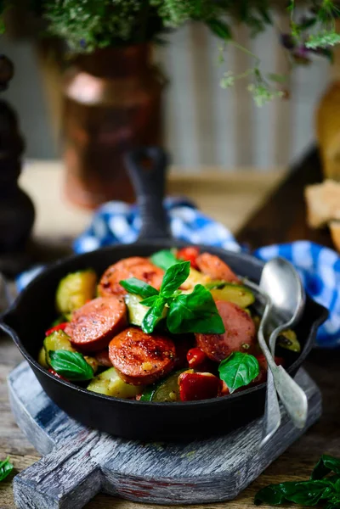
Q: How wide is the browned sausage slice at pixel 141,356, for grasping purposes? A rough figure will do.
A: The browned sausage slice at pixel 141,356: about 5 cm.
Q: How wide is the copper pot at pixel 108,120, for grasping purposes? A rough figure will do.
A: The copper pot at pixel 108,120: about 11 cm.
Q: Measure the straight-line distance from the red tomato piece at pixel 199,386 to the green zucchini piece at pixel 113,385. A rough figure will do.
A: The distance is about 6 cm.
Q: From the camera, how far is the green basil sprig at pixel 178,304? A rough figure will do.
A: The green basil sprig at pixel 178,304 sits about 69 cm away.
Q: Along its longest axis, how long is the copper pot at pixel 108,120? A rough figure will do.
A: About 18 cm, I think.
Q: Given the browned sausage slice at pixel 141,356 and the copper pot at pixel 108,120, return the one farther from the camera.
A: The copper pot is further.
